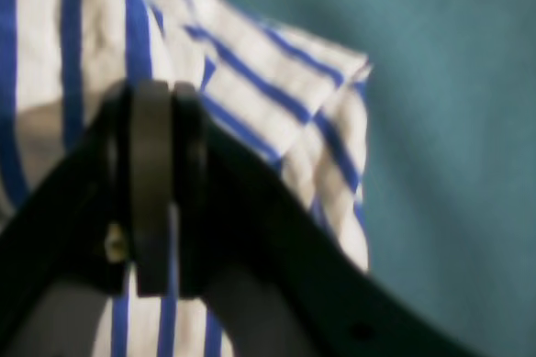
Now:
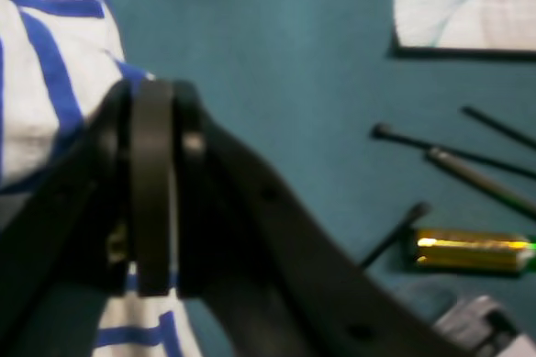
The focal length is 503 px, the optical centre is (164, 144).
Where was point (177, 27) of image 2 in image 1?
[416, 260]
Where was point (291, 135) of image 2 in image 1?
out of view
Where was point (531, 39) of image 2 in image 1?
out of view
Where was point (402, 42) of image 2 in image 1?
out of view
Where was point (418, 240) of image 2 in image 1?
out of view
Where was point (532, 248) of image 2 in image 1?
out of view
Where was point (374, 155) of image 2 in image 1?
out of view
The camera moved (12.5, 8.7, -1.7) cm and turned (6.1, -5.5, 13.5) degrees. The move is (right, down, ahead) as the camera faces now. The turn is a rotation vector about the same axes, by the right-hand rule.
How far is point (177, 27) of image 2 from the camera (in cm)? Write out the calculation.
Same point in image 1: (416, 260)
Lens distortion: small
With the camera's turn undone = (416, 260) rotated by (-6.1, 5.5, -13.5) degrees = (516, 252)
Parallax in x = 516 − 177 = 339 px
Pixels from centre = 516 − 164 = 352 px
Depth = (focal length × move right − pixels from centre × move ahead) / parallax = (503 × 12.5 − 352 × (-1.7)) / 339 = (6287.5 − (-598.4)) / 339 = 6885.9 / 339 = 20.3 cm
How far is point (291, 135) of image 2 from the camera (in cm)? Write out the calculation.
Same point in image 1: out of view, so can't triangulate
Depth ≈ 20.2 cm
